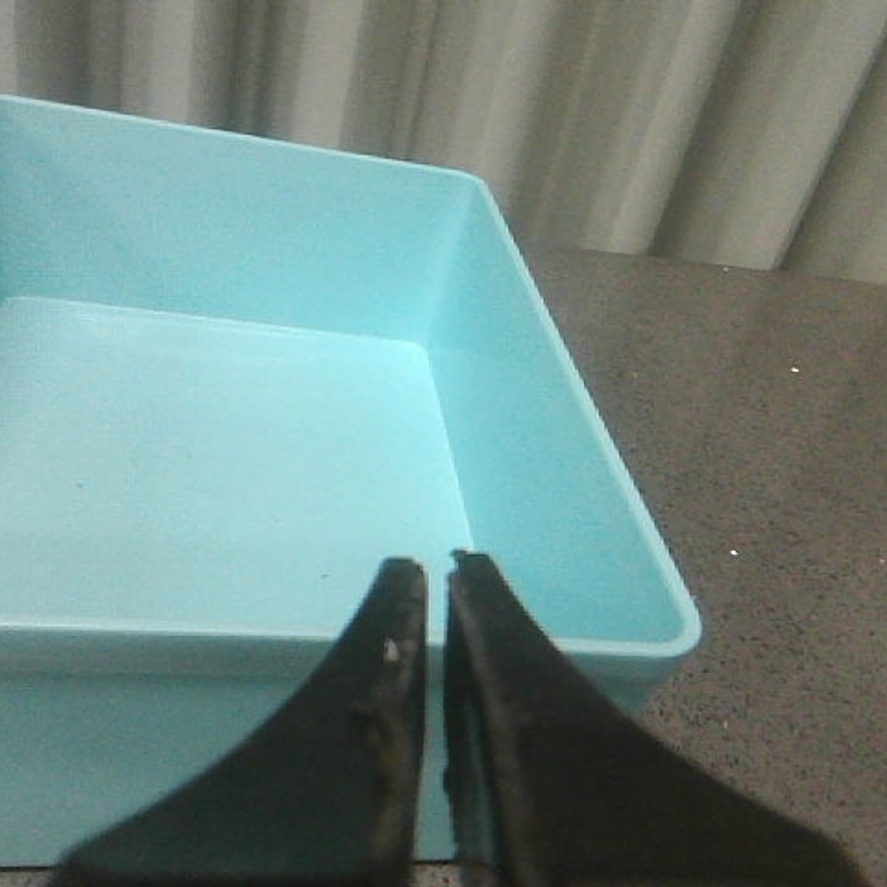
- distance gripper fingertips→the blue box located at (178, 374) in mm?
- 335 millimetres.
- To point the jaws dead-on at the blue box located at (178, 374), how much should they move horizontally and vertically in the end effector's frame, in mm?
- Left 115 millimetres and down 63 millimetres.
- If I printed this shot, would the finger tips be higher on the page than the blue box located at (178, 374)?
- No.
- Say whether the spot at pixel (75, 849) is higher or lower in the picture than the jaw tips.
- Lower.
